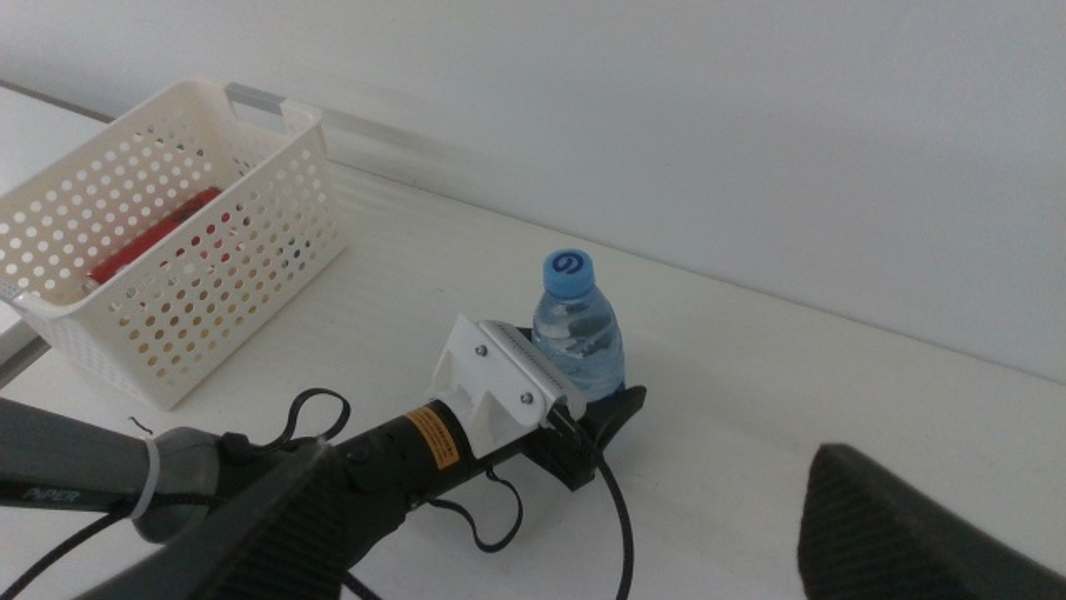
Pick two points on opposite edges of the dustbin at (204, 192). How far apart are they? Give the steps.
Real size ≈ 26.8 cm
Opposite edges: (46, 340), (300, 104)
Apparent size = sqrt((300 - 46)^2 + (340 - 104)^2) = 347 px
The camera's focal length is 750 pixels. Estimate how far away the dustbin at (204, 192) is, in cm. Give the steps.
Distance from the camera = focal length * real size / apparent size = 750 * 26.8 / 347 = 57.9 cm
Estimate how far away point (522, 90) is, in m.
0.651
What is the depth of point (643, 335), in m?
0.656
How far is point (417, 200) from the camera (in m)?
0.790
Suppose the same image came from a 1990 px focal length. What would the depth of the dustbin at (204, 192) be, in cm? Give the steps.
Distance from the camera = focal length * real size / apparent size = 1990 * 26.8 / 347 = 153.7 cm
